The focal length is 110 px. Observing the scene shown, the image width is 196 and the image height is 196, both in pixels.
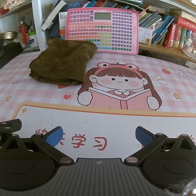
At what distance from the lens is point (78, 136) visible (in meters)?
0.188

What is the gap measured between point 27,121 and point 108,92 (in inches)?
7.91

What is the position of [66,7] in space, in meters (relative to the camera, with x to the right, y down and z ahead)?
(-0.151, -0.437, 0.399)

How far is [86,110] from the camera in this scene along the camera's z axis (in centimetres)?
23.2

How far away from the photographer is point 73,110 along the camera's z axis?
23.1 cm

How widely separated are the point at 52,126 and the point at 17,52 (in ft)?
1.940

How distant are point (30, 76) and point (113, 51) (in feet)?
1.074

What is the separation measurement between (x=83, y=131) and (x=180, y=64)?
661mm

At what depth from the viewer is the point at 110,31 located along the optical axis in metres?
0.409

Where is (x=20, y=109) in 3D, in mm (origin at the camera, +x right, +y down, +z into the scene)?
(-190, 26, 229)

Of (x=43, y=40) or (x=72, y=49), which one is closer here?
(x=72, y=49)

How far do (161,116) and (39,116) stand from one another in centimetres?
26.6

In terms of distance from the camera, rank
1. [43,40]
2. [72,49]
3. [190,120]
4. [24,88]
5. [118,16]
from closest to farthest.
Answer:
[190,120] → [24,88] → [72,49] → [118,16] → [43,40]

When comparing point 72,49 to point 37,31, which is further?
point 37,31

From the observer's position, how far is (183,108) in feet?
0.761

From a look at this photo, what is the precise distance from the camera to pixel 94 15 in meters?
0.387

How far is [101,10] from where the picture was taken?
0.378 meters

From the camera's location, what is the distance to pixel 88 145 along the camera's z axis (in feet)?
0.580

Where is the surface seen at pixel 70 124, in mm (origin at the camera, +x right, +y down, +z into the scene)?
(-53, 51, 206)

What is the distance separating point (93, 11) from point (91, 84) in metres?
0.349

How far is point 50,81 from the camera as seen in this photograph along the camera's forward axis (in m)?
0.293

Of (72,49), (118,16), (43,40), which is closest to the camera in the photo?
(72,49)

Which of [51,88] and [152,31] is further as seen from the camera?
[152,31]
